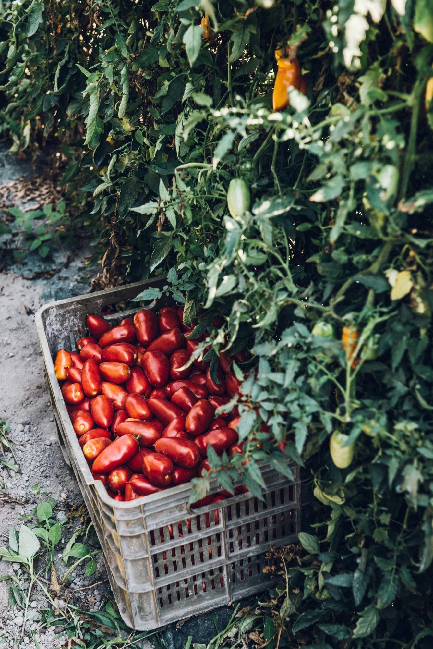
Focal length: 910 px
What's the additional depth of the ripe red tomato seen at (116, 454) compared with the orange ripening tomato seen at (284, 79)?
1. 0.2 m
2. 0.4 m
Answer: 1. 0.2 m
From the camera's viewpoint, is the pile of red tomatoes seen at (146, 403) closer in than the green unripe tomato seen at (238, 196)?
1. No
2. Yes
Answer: 1. No
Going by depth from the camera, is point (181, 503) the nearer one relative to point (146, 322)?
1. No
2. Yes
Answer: 2. Yes
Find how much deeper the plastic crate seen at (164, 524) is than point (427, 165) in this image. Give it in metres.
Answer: 0.2 m
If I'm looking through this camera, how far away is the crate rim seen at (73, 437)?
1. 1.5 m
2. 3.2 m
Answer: 1. 1.5 m
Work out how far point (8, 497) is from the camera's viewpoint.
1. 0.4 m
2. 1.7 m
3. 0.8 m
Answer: 2. 1.7 m
